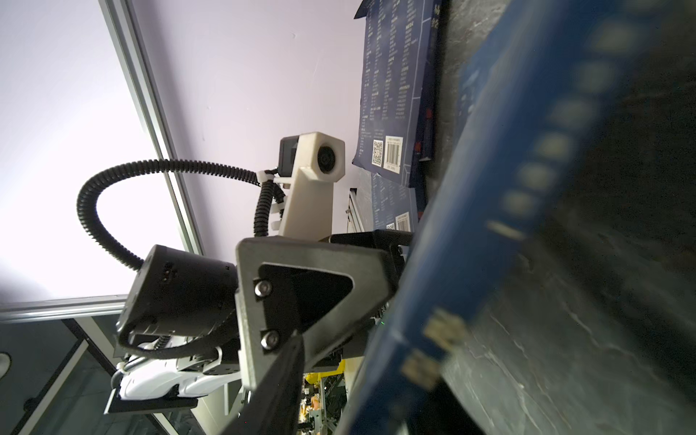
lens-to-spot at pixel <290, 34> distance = 0.411m
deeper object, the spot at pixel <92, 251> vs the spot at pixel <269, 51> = the spot at pixel <92, 251>
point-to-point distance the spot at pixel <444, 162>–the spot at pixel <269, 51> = 0.384m
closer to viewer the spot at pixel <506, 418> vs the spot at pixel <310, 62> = the spot at pixel <506, 418>
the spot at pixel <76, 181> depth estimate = 0.488m
